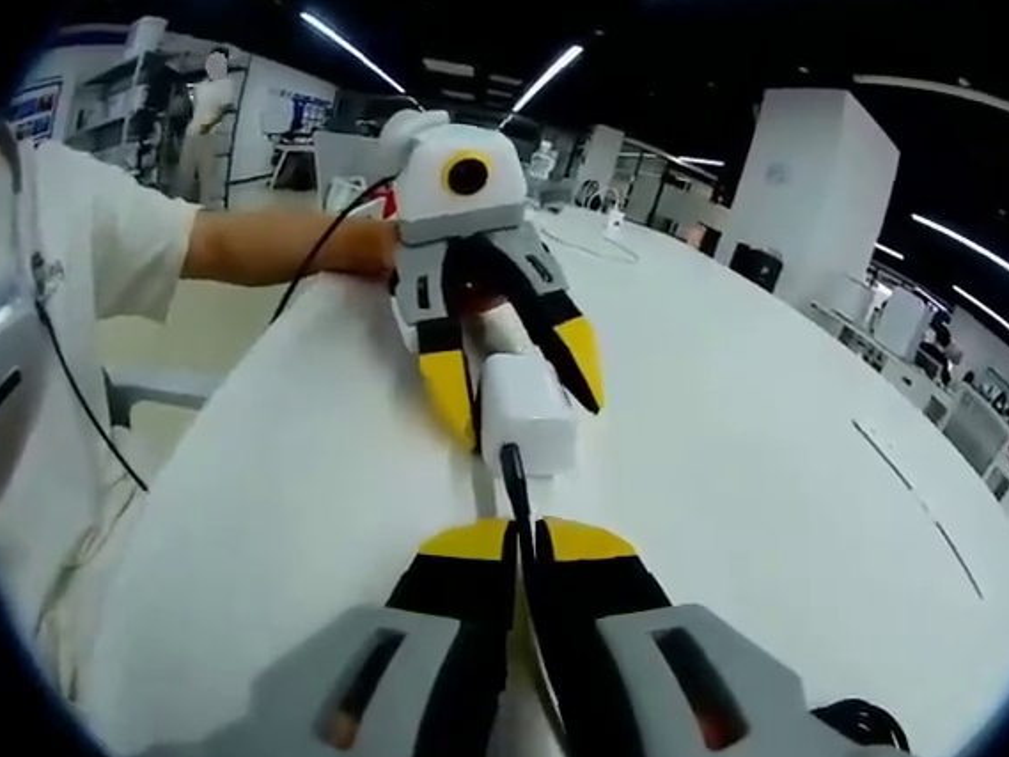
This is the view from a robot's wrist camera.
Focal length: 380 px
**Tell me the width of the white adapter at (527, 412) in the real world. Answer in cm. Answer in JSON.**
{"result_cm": 3.8}

